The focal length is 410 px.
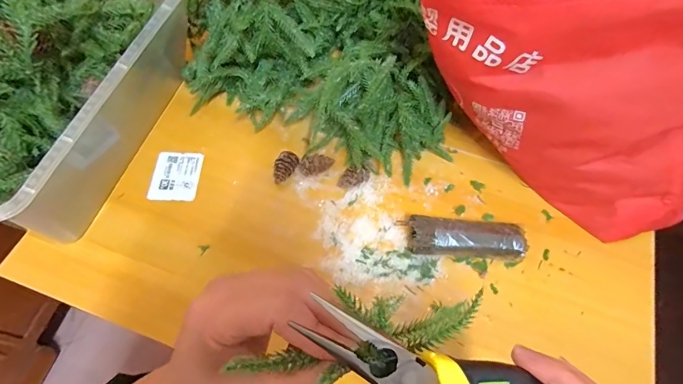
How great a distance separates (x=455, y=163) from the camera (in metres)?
0.463

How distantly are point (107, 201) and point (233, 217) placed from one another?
0.432ft

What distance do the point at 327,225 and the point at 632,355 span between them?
0.305 metres

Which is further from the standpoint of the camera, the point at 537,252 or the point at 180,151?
the point at 180,151

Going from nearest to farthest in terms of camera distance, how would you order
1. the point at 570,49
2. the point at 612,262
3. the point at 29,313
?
the point at 570,49 → the point at 612,262 → the point at 29,313

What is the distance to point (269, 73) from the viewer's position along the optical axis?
48.3cm

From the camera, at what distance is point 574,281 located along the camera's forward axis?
1.322 feet

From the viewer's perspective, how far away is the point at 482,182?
45.2 cm

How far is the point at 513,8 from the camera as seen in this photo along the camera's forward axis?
0.293 m

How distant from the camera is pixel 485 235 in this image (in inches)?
15.38

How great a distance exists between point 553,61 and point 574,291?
0.722ft

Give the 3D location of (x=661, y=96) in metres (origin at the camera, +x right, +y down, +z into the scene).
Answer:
(0.268, -0.080, 0.342)

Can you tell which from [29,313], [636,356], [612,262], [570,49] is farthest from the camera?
[29,313]

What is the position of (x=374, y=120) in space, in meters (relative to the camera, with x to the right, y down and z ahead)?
(0.035, -0.077, 0.441)

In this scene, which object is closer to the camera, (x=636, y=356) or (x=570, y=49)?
(x=570, y=49)

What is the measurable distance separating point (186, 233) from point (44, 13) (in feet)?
0.709

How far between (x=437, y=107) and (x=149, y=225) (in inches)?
13.04

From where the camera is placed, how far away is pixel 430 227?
39.2cm

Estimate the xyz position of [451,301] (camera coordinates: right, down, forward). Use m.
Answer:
(0.104, 0.103, 0.386)

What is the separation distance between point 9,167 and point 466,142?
1.435 ft

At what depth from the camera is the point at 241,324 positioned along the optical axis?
0.578 ft

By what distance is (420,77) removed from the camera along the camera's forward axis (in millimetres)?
437

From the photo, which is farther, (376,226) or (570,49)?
(376,226)
